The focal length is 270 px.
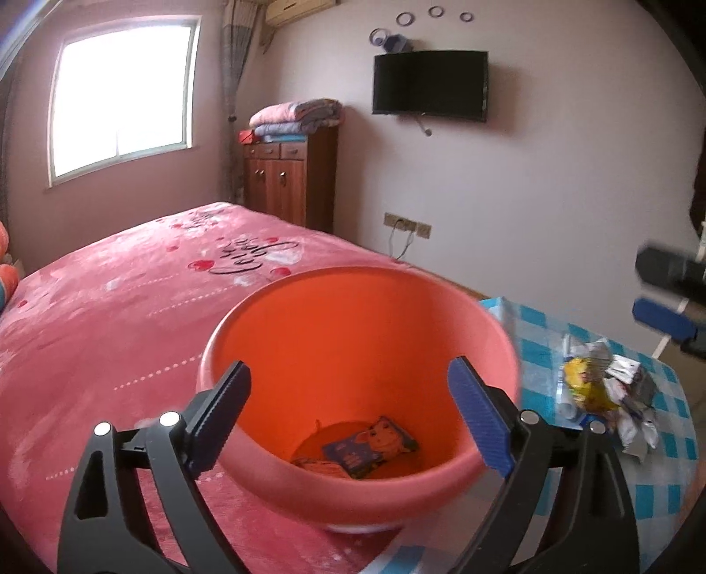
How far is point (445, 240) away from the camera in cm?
156.3

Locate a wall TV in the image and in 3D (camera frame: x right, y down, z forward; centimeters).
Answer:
[430, 86], at (44.3, -110.2, 112.9)

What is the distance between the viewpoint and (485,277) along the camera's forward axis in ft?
4.806

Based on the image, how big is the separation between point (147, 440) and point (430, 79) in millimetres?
1665

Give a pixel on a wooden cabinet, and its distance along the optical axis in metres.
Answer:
(291, 177), 1.824 metres

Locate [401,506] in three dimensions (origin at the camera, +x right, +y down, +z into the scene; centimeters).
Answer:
(2.1, 8.8, 8.2)

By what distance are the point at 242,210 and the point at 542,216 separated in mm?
1562

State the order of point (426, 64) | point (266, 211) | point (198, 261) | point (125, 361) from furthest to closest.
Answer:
point (266, 211)
point (426, 64)
point (198, 261)
point (125, 361)

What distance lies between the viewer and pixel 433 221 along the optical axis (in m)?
1.567

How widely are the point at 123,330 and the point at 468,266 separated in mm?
1645

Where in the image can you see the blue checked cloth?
(653, 477)

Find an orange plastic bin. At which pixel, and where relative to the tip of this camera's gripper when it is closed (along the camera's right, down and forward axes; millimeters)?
[362, 322], offset (12, -3, 125)

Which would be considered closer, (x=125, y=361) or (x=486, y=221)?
(x=125, y=361)

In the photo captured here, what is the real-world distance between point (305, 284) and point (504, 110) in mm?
1469

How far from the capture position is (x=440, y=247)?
1602 mm

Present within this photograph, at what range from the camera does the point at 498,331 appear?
169 millimetres

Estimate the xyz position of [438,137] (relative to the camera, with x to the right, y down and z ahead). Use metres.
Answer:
(0.513, -0.869, 1.330)

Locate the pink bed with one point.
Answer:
[110, 300]

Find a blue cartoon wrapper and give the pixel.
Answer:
[370,446]

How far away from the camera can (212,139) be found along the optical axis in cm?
201.1

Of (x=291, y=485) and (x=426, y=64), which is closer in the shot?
(x=291, y=485)

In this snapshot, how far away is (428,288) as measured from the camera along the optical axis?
226 mm

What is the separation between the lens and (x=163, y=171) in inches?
71.38
